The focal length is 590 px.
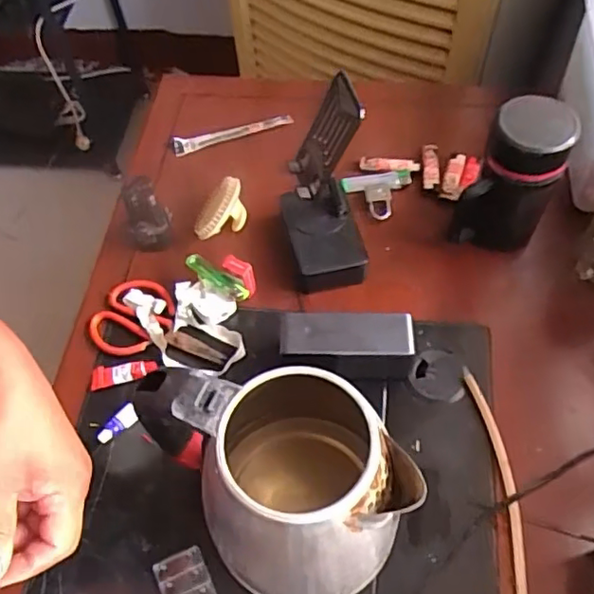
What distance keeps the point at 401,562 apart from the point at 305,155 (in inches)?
15.77

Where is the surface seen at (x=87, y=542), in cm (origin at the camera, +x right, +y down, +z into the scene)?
(-19.2, 22.4, 51.5)

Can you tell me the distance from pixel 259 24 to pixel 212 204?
787 mm

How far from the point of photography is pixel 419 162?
2.363 ft

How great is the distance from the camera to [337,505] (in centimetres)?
33.0

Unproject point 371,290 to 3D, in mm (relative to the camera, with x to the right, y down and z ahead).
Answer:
(81, -6, 647)

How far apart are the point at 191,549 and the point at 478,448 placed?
281 mm

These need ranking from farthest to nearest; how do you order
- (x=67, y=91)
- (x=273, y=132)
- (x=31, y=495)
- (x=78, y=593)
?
(x=67, y=91)
(x=273, y=132)
(x=78, y=593)
(x=31, y=495)

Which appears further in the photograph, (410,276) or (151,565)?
(410,276)

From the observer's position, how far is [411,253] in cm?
67.8

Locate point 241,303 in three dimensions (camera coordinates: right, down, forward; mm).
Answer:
(-62, 8, 648)

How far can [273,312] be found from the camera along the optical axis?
650mm

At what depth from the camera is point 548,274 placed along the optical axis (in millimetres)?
721

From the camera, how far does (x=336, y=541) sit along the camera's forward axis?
345 mm

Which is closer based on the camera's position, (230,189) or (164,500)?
(164,500)

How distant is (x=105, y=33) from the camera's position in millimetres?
1796

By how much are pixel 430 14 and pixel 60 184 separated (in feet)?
3.973

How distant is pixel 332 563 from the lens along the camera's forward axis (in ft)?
1.179

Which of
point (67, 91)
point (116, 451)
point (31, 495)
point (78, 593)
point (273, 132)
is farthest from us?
point (67, 91)

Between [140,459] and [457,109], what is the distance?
62.6 centimetres

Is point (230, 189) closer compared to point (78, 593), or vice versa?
point (78, 593)

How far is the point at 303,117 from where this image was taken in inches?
31.96

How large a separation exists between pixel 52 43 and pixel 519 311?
167.0cm
